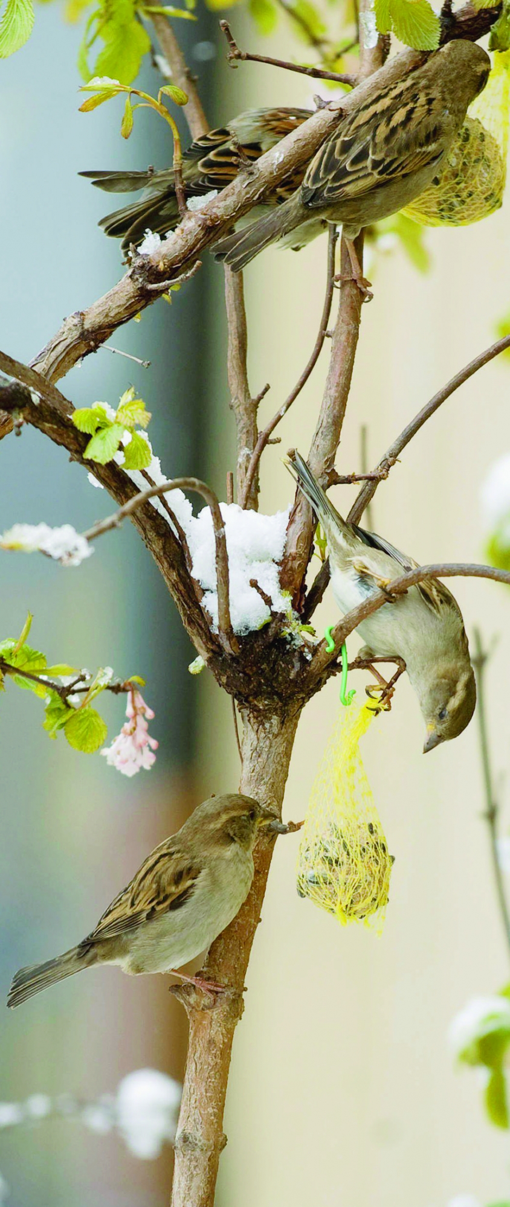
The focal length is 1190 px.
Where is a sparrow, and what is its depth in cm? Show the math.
Location: (400, 618)
Edge pixels: (291, 451), (468, 722)
Apparent size = √((468 - 291)² + (722 - 451)²) = 324 px
True size ≈ 14.4 cm
Distance = focal length × true size / apparent size = 1190 × 14.4 / 324 = 52.9 cm
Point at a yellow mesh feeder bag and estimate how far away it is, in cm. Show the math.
Location: (345, 831)
Edge pixels: (343, 925), (345, 707)
Apparent size = √((345 - 343)² + (925 - 707)²) = 218 px
True size ≈ 9.9 cm
Distance = focal length × true size / apparent size = 1190 × 9.9 / 218 = 54.0 cm
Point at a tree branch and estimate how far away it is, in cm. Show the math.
Location: (203, 227)
Edge pixels: (40, 372), (417, 53)
Apparent size = √((417 - 40)² + (372 - 53)²) = 494 px
True size ≈ 21.0 cm
Distance = focal length × true size / apparent size = 1190 × 21.0 / 494 = 50.6 cm
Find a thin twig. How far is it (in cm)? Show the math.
Location: (307, 368)
Edge pixels: (244, 506), (336, 230)
Apparent size = √((336 - 244)² + (506 - 230)²) = 291 px
True size ≈ 14.0 cm
Distance = focal length × true size / apparent size = 1190 × 14.0 / 291 = 57.3 cm
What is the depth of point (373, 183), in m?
0.521
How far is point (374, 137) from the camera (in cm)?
51.4
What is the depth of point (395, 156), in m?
0.518
